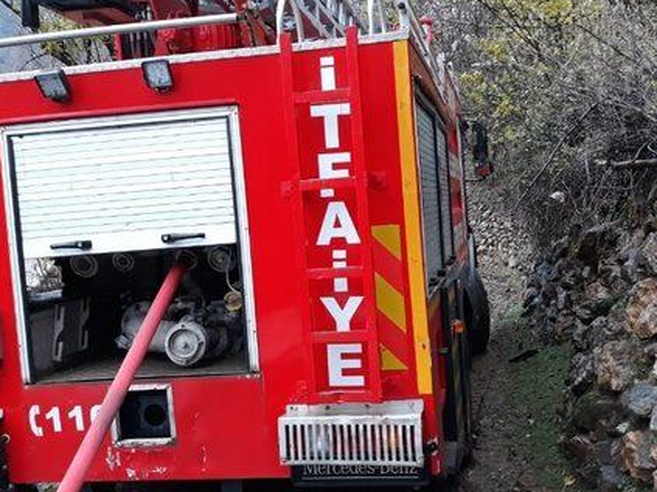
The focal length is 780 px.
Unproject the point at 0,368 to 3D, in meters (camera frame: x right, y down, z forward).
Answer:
(-1.51, 0.57, 3.69)

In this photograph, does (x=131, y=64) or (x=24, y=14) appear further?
(x=24, y=14)

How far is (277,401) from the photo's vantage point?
3.45m

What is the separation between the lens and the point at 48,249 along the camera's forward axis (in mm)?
3599

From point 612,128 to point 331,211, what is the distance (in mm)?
2782

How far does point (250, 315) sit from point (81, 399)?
2.97 ft

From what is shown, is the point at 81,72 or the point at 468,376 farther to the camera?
the point at 468,376

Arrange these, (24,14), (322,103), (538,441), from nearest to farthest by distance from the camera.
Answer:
(322,103)
(24,14)
(538,441)

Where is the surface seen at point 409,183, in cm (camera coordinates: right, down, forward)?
(34, -26, 323)

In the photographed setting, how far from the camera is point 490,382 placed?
711cm

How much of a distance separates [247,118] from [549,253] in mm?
5733

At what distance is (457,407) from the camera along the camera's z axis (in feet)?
14.2

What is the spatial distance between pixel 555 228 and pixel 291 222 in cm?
558

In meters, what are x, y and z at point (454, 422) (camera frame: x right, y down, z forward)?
(0.68, 0.96, 4.20)

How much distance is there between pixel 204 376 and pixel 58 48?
5.96 meters

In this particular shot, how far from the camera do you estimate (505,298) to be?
33.6 feet

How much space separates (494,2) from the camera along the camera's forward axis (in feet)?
29.0

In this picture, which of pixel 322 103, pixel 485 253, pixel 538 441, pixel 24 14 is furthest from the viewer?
pixel 485 253

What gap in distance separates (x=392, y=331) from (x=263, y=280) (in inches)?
23.9

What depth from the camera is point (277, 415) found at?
3.45 m

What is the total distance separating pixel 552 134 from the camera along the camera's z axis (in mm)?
6913

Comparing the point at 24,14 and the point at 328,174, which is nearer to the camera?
the point at 328,174

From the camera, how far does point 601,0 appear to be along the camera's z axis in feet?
24.5
